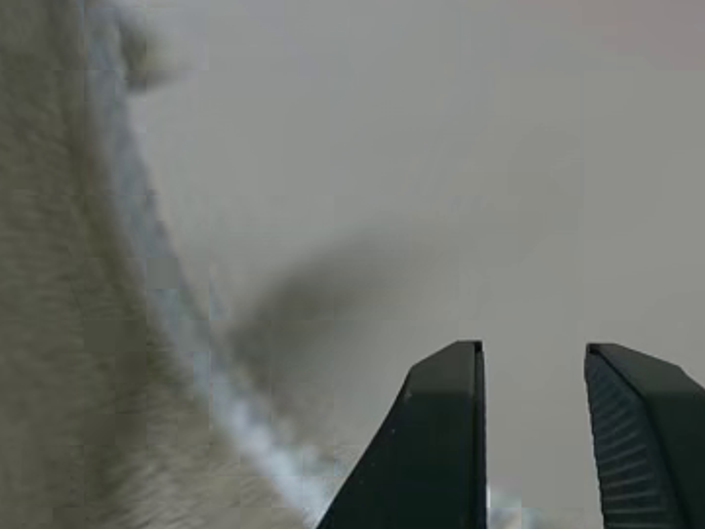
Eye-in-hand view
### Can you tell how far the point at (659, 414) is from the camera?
71mm

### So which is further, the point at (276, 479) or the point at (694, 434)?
The point at (276, 479)

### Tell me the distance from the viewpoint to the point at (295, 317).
229mm

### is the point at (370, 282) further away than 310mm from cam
Nope

